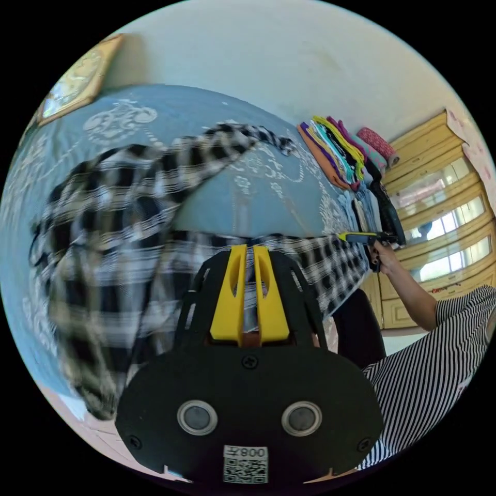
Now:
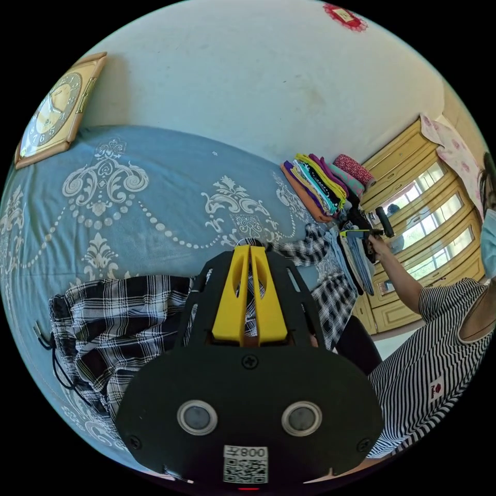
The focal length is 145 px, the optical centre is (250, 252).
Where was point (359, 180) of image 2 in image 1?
[382, 153]
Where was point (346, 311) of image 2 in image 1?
[353, 279]
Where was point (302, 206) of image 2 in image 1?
[316, 164]
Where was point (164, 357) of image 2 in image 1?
on the gripper
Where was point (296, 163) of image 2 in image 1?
[313, 123]
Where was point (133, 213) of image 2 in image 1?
[137, 135]
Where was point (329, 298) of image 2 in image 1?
[334, 255]
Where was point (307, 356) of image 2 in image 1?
on the gripper
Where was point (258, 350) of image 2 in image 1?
on the gripper
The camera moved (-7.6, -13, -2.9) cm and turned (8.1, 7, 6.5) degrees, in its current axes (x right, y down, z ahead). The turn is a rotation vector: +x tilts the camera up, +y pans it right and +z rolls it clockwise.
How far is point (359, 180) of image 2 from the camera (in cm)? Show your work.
In image 1: (382, 153)
Lens distortion: too large to triangulate
Estimated depth ≈ 82.9 cm
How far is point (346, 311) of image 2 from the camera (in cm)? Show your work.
In image 1: (353, 279)
Lens distortion: too large to triangulate
Estimated depth ≈ 51.4 cm
